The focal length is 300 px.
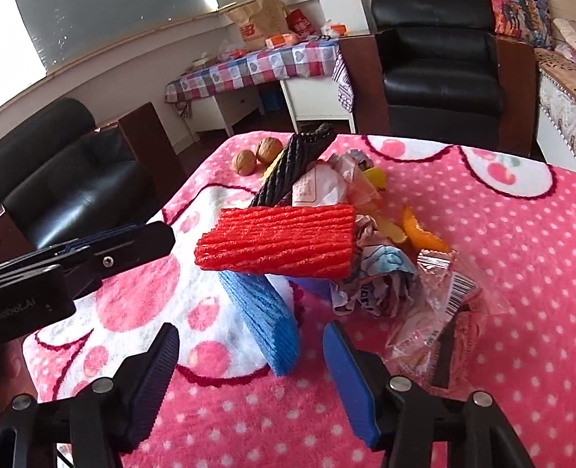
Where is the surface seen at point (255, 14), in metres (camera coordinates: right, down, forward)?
(-0.153, -1.369, 1.468)

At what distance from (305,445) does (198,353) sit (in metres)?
0.101

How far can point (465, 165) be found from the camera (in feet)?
0.904

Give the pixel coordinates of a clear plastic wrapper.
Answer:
(443, 311)

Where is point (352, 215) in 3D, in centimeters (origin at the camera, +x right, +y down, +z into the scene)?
(4.1, -1.2, 18.2)

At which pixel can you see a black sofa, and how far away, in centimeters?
(63,186), 108.0 centimeters

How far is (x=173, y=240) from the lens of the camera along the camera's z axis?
0.472ft

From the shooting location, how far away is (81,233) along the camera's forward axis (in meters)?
0.877

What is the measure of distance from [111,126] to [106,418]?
1213mm

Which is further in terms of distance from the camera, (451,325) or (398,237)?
(398,237)

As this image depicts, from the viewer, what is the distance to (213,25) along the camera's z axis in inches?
76.19

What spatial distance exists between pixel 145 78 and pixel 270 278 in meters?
1.985

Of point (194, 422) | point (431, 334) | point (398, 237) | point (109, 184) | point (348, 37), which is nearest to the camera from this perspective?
point (431, 334)

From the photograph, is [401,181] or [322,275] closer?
[322,275]

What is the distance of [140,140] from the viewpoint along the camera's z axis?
1030mm

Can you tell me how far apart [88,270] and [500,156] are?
0.374 m

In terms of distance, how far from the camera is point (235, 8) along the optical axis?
1471 mm

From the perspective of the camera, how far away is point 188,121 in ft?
6.476

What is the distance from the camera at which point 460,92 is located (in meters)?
1.000
